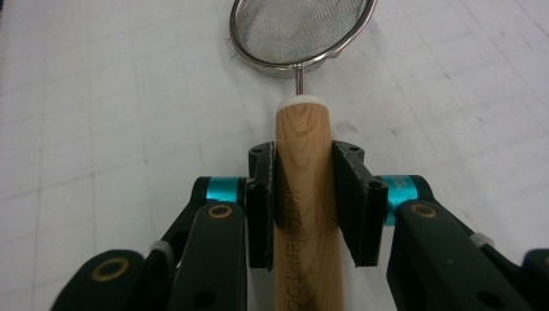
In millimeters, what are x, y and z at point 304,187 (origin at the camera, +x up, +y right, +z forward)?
(-10, 9, 85)

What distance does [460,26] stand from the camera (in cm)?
14.1

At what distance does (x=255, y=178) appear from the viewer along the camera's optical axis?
0.243ft

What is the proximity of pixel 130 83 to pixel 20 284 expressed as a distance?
0.314 feet

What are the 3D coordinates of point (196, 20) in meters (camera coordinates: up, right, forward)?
(0.074, -0.043, 0.154)

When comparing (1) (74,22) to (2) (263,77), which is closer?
(2) (263,77)

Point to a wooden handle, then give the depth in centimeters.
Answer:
(302, 169), 8.6 centimeters

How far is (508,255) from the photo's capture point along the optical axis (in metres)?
0.101

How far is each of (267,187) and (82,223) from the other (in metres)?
0.093

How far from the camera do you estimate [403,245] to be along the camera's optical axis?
0.208ft

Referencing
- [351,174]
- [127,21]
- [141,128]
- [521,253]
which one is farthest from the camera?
[127,21]

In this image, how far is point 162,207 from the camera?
11.6cm

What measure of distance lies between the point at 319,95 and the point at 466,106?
6.5cm

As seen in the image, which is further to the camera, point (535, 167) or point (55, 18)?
point (55, 18)

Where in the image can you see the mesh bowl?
(301,29)

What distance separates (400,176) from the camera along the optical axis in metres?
0.078

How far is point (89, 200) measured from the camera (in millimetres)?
120

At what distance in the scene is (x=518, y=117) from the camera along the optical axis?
0.396 feet

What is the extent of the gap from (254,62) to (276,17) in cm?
3.1
